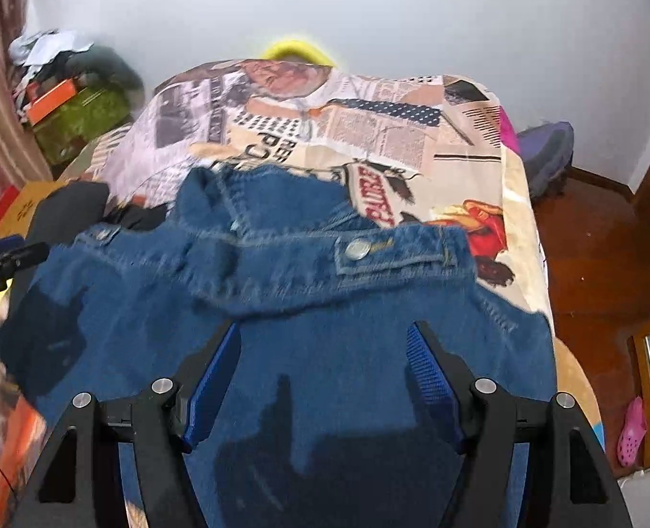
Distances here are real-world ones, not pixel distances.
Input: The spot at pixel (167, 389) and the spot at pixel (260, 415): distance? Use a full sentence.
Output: The real-world distance between the spot at pixel (167, 389) and the spot at pixel (260, 415) is approximately 4.3 inches.
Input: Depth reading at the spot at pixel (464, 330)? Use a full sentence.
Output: The z-distance from the camera to the spot at pixel (464, 330) is 6.6 inches.
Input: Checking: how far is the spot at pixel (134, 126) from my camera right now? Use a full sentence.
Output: Relative to the camera, the spot at pixel (134, 126) sits at a depth of 16.9 inches.
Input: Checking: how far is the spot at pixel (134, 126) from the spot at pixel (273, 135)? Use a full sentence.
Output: The spot at pixel (134, 126) and the spot at pixel (273, 135) sit about 11.1 inches from each other.
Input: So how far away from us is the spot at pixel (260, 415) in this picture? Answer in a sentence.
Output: The camera's distance to the spot at pixel (260, 415) comes out to 6.4 inches.
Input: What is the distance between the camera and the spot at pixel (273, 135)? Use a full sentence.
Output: The scene depth at the spot at pixel (273, 135) is 17.5 inches.
